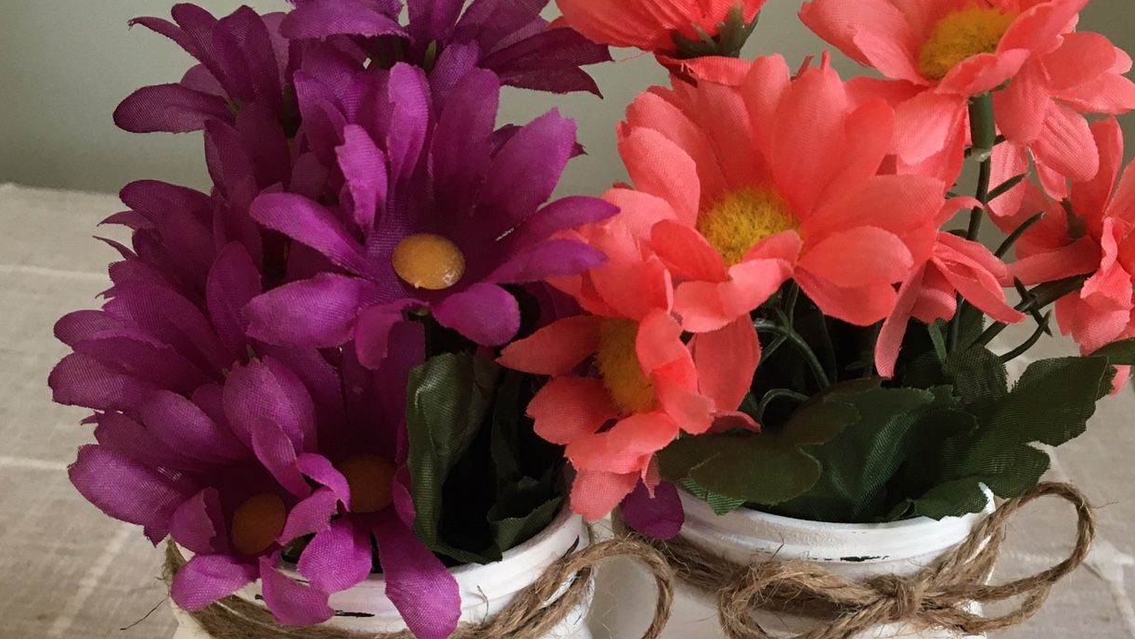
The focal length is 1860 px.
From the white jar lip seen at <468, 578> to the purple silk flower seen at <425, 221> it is 6.4 cm.
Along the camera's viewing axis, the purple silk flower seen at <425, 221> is 32.8 cm out.
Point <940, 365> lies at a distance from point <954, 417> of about 1.3 cm.
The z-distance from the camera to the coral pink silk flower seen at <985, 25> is 33.5 cm.
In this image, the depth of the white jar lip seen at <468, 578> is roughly 33.5 cm.
